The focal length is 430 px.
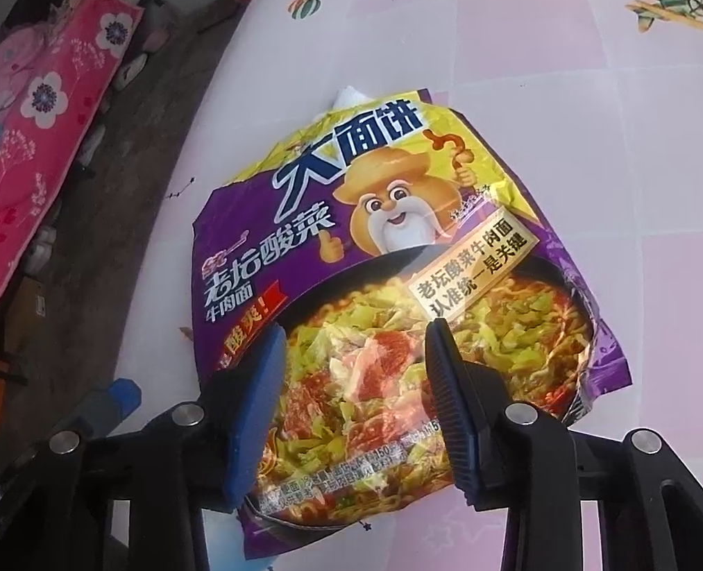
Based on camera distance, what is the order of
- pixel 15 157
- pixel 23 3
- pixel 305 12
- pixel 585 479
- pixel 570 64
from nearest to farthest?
1. pixel 585 479
2. pixel 570 64
3. pixel 305 12
4. pixel 15 157
5. pixel 23 3

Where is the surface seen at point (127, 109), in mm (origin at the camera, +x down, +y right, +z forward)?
(-834, -1121, 1779)

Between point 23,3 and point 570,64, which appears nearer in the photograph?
point 570,64

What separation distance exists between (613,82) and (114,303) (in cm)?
148.5

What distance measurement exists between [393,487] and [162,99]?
74.55 inches

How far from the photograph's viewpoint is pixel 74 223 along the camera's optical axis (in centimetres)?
166.5

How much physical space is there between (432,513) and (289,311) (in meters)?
0.128

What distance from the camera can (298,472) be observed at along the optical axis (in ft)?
0.548

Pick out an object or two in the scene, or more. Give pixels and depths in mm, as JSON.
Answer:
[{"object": "purple noodle wrapper", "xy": [382, 260], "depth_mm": 183}, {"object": "pink-checked desk", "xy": [694, 163], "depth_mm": 169}, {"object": "pink flowered quilt", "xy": [28, 177], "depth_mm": 1297}]

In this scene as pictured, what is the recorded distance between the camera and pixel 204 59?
152.7 cm

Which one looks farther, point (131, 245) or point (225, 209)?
point (131, 245)

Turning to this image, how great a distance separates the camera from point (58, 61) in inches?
53.37

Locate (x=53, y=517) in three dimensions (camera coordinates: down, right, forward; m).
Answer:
(0.040, -0.048, 0.050)

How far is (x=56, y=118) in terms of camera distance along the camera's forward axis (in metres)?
1.390

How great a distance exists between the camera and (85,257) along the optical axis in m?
1.515

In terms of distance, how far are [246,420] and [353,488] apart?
0.097 metres

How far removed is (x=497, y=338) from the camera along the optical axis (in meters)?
0.168

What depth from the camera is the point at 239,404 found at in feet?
0.287
